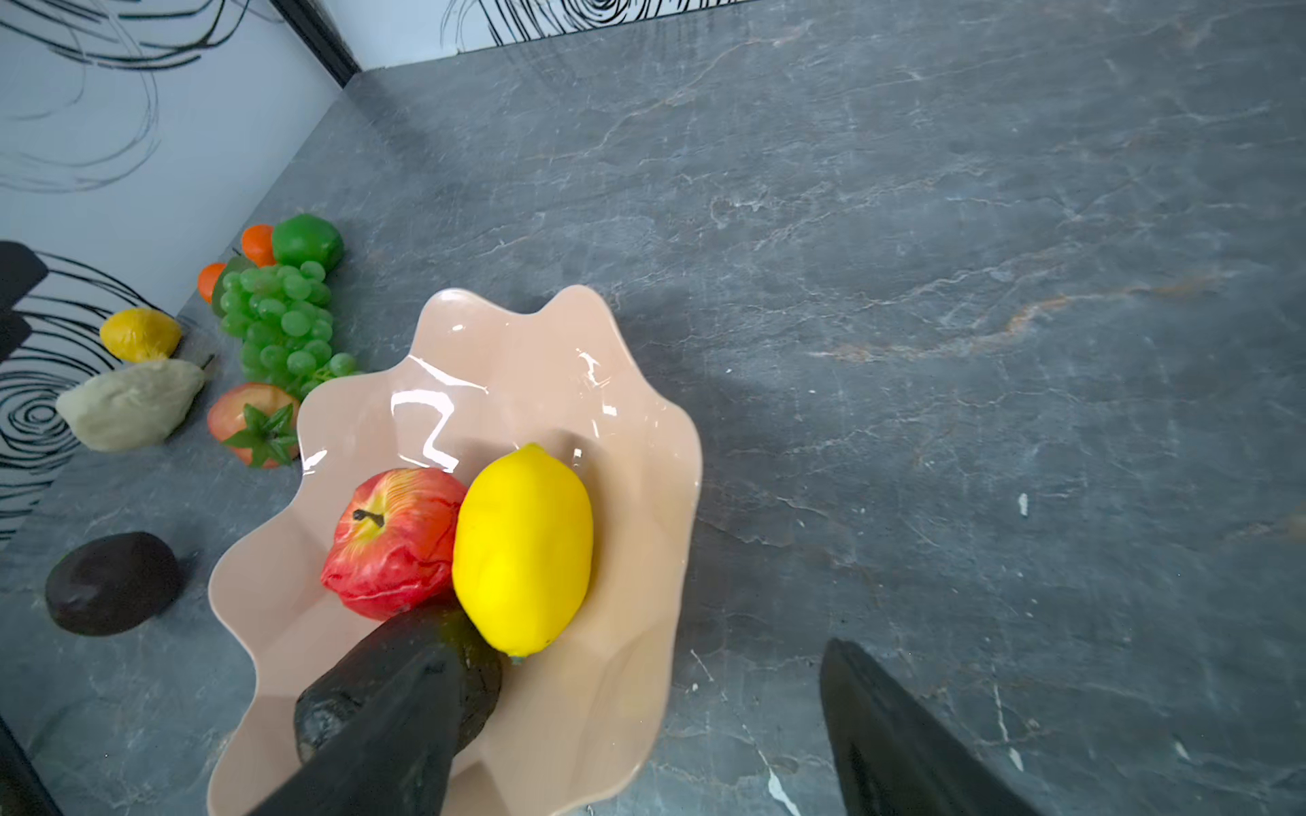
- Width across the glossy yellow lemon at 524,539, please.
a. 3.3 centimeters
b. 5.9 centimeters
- b
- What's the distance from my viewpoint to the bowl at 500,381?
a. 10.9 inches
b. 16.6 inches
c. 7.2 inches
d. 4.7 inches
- a
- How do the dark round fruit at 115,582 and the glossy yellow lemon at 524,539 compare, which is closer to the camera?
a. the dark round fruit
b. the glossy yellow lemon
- b
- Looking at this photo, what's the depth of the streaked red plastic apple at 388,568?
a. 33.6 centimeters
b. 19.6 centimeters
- b
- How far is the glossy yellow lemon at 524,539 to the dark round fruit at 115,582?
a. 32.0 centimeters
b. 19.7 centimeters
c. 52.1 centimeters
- a
